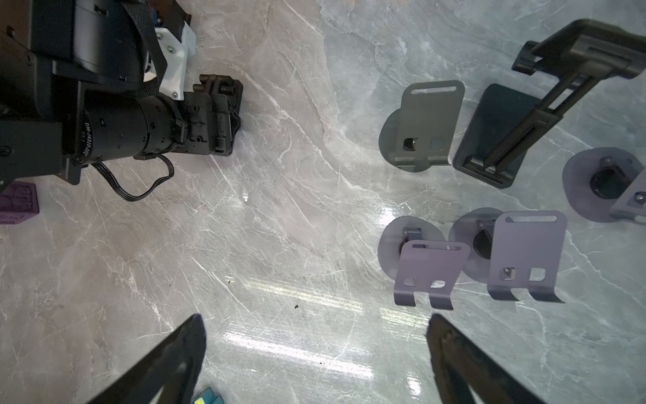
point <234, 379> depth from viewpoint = 0.321 m
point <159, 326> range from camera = 0.348 m
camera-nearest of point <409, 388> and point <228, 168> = point <409, 388>
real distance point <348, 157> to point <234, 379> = 0.336 m
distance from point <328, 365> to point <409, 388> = 0.102 m
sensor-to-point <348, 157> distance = 0.325 m
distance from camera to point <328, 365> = 0.301 m
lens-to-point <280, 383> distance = 0.310 m
